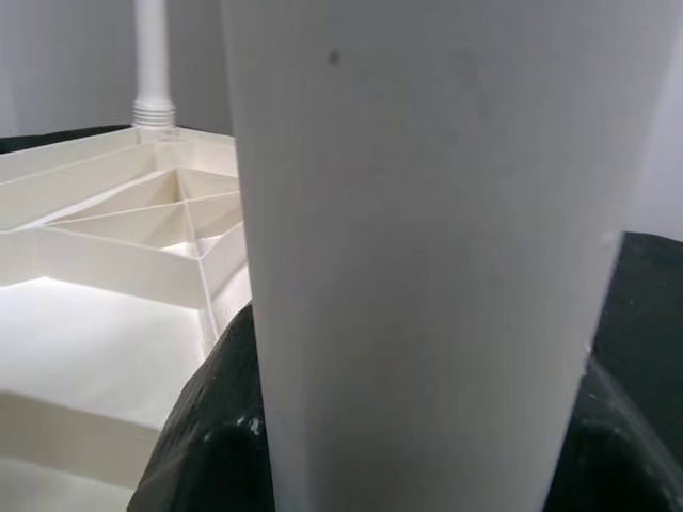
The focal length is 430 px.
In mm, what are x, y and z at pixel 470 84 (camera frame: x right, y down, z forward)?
(13, -16, 42)

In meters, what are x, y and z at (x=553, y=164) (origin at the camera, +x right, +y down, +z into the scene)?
(0.022, -0.009, 0.045)

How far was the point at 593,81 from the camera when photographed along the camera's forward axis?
0.043 m

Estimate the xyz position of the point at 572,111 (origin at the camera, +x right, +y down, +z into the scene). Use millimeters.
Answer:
(23, -14, 43)

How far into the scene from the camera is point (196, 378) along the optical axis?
66 millimetres

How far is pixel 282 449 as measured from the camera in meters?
0.059

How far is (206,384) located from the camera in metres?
0.061

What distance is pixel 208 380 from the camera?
6.2cm

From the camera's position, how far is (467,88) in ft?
0.137

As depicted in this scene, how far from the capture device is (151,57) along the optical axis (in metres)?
0.508

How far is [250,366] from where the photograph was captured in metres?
0.062

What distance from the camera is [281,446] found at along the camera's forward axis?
59 millimetres
